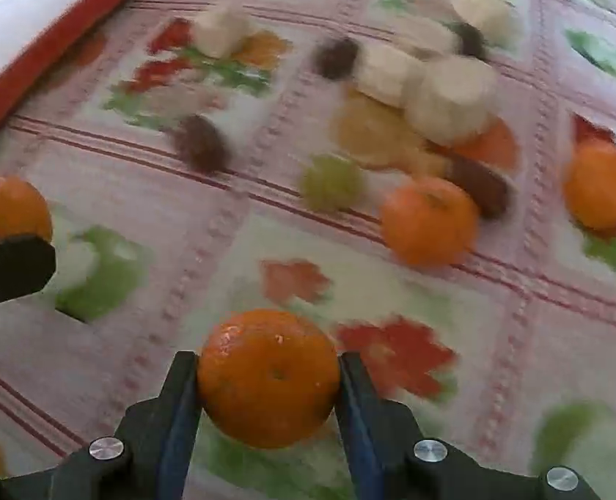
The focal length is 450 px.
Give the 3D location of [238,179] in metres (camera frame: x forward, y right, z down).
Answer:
(0.185, -0.029, -0.030)

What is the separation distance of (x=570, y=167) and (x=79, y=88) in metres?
0.253

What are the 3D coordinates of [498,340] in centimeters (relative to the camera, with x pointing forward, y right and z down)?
(14.9, 6.9, 3.2)

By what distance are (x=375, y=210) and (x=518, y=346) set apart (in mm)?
76

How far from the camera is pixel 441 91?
0.561 ft

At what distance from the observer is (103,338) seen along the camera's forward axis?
15.2 centimetres

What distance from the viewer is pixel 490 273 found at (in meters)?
0.162

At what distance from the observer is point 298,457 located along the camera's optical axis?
13.2 centimetres

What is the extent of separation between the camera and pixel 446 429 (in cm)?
13.5

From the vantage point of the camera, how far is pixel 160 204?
0.592ft

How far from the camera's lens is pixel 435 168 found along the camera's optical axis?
18.6cm

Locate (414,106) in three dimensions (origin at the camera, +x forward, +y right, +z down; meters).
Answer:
(0.186, 0.047, -0.062)

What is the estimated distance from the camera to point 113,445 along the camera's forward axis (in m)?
0.073

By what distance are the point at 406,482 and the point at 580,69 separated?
254 millimetres

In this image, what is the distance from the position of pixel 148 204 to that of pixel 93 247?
0.097 ft

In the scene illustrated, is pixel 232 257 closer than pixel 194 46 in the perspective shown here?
Yes

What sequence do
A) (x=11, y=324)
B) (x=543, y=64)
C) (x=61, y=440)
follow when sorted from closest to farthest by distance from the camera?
(x=61, y=440) → (x=11, y=324) → (x=543, y=64)

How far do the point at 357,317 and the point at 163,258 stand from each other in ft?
0.252

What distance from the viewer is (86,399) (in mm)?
140

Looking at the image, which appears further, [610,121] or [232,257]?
[610,121]

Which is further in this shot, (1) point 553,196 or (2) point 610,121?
(2) point 610,121

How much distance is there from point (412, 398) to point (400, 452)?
65mm

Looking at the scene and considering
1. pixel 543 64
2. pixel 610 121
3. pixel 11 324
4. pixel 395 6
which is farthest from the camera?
pixel 395 6
